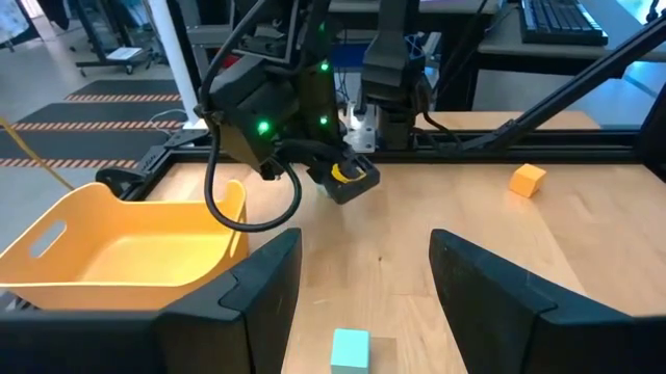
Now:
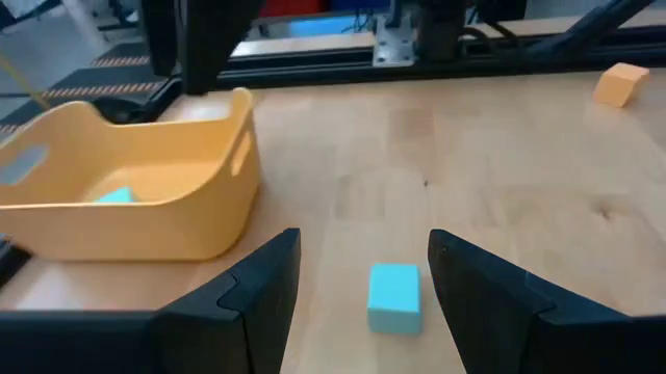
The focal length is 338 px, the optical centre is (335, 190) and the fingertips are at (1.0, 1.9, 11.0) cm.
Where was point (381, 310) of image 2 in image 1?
[340, 366]
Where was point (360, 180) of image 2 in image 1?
[328, 253]
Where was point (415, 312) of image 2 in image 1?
[365, 368]
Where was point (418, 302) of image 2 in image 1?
[368, 360]
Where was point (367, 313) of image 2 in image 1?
[330, 368]
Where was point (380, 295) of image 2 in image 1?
[340, 354]
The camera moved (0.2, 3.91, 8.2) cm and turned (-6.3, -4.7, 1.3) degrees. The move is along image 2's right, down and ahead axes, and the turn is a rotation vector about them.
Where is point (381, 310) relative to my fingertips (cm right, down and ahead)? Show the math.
In image 1: (340, 366)
Lens distortion: small
Without the rotation = (340, 366) rotated by (6.3, 4.7, -1.3) degrees = (370, 321)
Disparity in x = 370 − 381 = -11 px
Pixels from centre = 370 − 335 = 35 px
Depth = (focal length × move right − pixels from centre × move ahead) ÷ disparity = (338 × 0.2 − 35 × 8.2) ÷ (-11) = (67.6 − 287) ÷ (-11) = -219.4 ÷ (-11) = 19.9 cm
Right of the camera = (x − centre x) × depth ÷ focal length = (381 − 335) × 19.9 ÷ 338 = 2.7 cm
Down from the camera = (y − centre y) × depth ÷ focal length = (310 − 190) × 19.9 ÷ 338 = 7.1 cm
From the fingertips = (right, down, depth) − fingertips = (2.7, 7.1, 19.9) − (1.0, 1.9, 11.0) = (1.7, 5.2, 8.9) cm
Would closing now pinch that exact spot? no
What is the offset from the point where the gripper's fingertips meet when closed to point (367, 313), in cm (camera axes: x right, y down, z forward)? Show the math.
In image 1: (330, 368)
Lens distortion: small, but the shift is too small to rely on once the turn is undone
Depth ≈ 19.5 cm
Right of the camera = (x − centre x) × depth ÷ focal length = (367 − 335) × 19.5 ÷ 338 = 1.8 cm
Down from the camera = (y − centre y) × depth ÷ focal length = (313 − 190) × 19.5 ÷ 338 = 7.1 cm
From the fingertips = (right, down, depth) − fingertips = (1.8, 7.1, 19.5) − (1.0, 1.9, 11.0) = (0.8, 5.2, 8.5) cm
Would closing now pinch that exact spot? no
